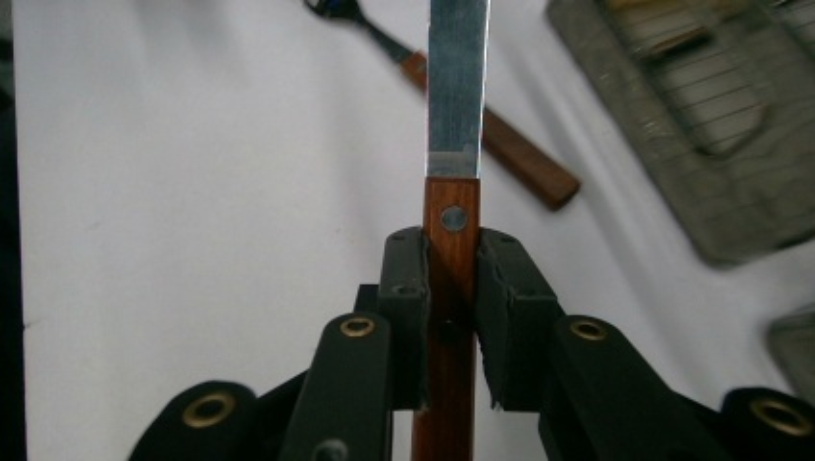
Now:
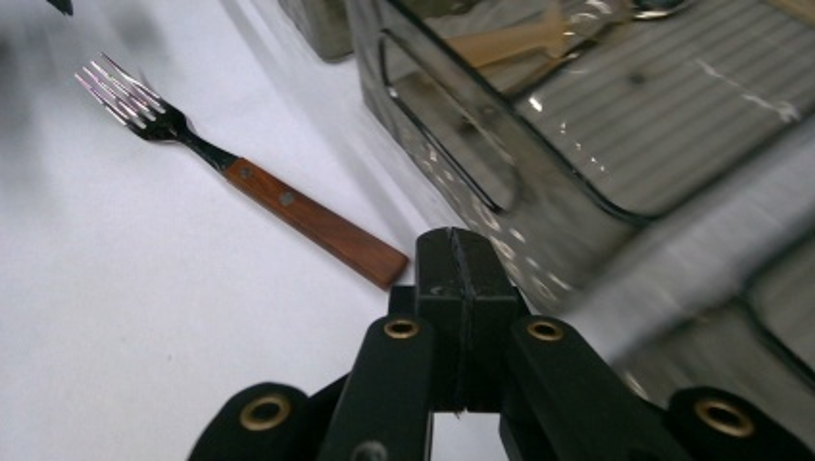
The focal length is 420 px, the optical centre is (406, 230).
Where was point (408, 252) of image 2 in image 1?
[580, 178]
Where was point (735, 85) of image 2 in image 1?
out of view
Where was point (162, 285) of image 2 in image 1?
[332, 162]
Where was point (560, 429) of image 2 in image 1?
on the gripper
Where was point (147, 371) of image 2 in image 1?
[318, 237]
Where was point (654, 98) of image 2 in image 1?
out of view
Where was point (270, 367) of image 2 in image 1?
hidden
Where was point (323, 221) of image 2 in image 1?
[499, 131]
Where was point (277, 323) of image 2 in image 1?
hidden
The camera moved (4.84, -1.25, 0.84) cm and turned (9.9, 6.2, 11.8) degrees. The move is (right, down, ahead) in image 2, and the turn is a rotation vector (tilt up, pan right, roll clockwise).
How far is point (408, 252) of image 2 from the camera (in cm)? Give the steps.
Match in image 1: (580, 178)
Lens distortion: small
Without the rotation = (580, 178) rotated by (-9.9, -6.2, -11.8) degrees = (521, 223)
Shift in x = 521 - 408 = 113 px
Pixels from centre = 521 - 406 = 115 px
Depth = (focal length * move right - pixels from centre * move ahead) / shift = (420 * 4.84 - 115 * 0.84) / 113 = (2032.8 - 96.6) / 113 = 1936.2 / 113 = 17.1 cm
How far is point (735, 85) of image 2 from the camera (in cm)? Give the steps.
Match in image 1: out of view, so can't triangulate
Estimated depth ≈ 21.6 cm
